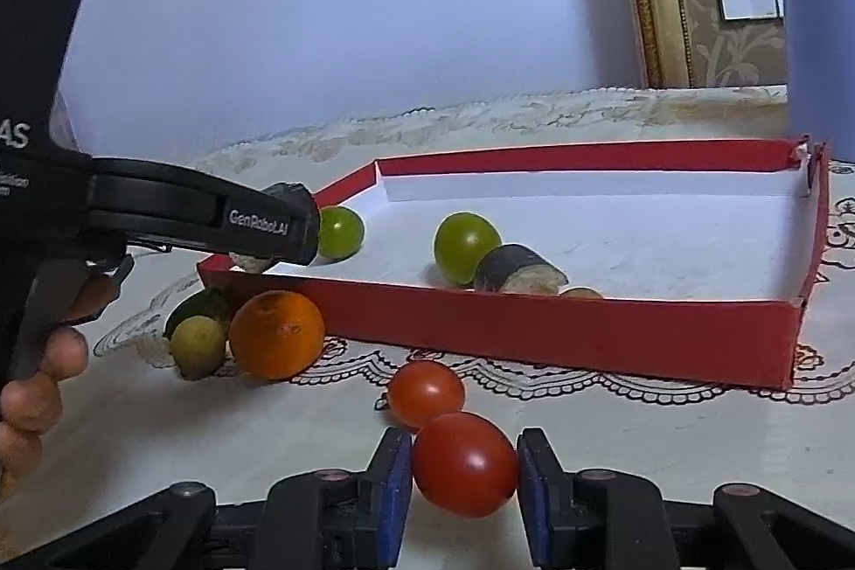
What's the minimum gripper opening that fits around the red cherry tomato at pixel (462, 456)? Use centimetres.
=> around 2.3 centimetres
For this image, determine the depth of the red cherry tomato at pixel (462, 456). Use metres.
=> around 0.131 metres
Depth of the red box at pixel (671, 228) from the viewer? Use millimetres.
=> around 348 millimetres
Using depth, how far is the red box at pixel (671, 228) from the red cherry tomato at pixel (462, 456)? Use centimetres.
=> around 25.5 centimetres
